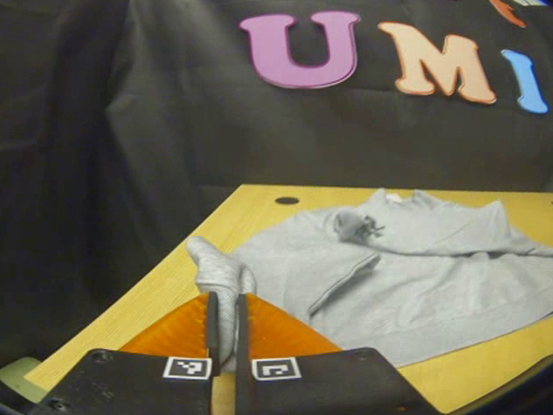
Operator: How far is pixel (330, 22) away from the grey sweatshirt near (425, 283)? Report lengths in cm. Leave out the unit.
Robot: 70
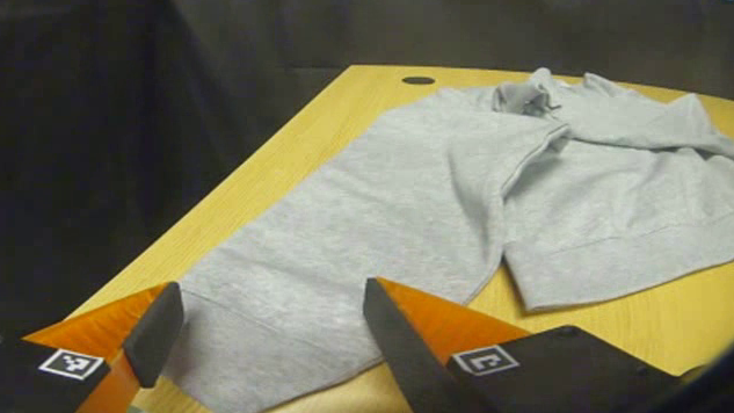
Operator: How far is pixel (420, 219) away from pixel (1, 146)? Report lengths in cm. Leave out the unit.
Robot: 47
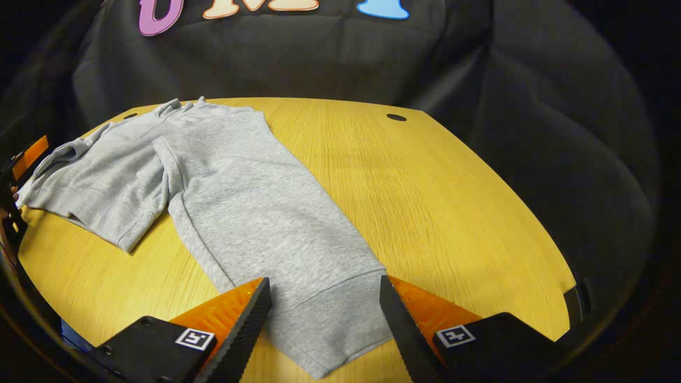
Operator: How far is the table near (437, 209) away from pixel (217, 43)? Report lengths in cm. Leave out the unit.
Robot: 80
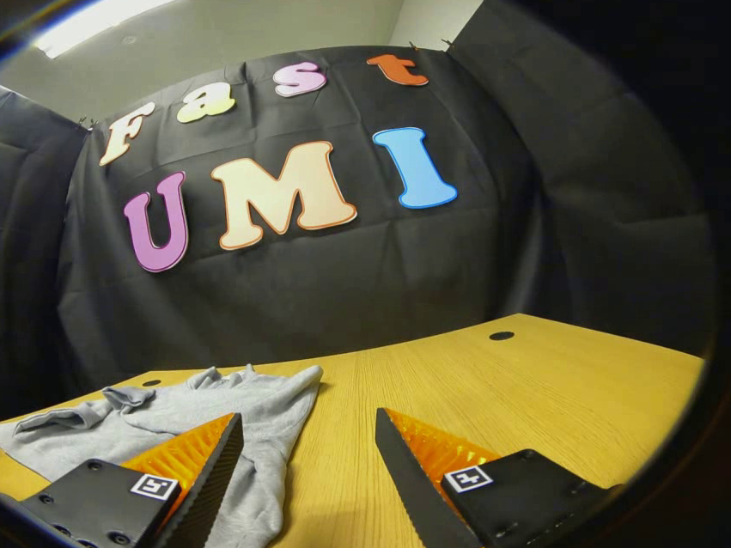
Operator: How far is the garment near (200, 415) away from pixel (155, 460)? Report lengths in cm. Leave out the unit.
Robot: 33
